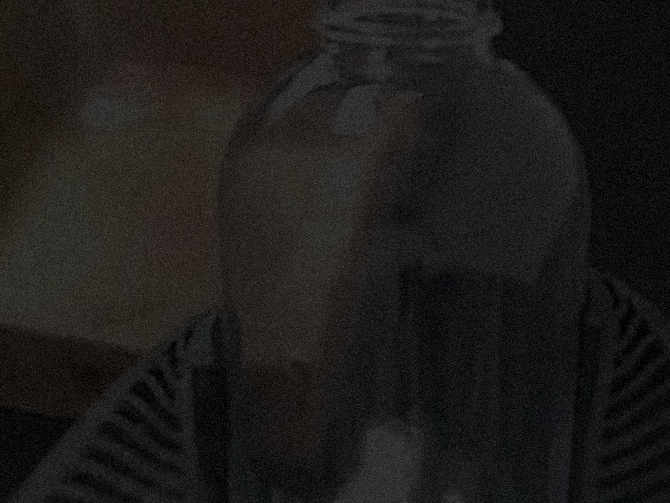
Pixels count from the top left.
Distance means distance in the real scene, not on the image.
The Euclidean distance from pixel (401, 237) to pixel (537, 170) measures 1.6 centimeters.
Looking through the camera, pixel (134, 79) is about 36.2 centimeters away.
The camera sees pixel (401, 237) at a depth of 10.3 centimeters.
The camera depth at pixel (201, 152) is 35.2 centimeters.
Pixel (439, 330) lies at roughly 10.6 centimeters from the camera.
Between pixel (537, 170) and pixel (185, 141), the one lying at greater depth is pixel (185, 141).
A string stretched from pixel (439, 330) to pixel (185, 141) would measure 26.1 centimeters.
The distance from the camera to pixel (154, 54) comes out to 36.5 centimeters.
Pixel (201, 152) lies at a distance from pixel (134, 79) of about 3.8 centimeters.
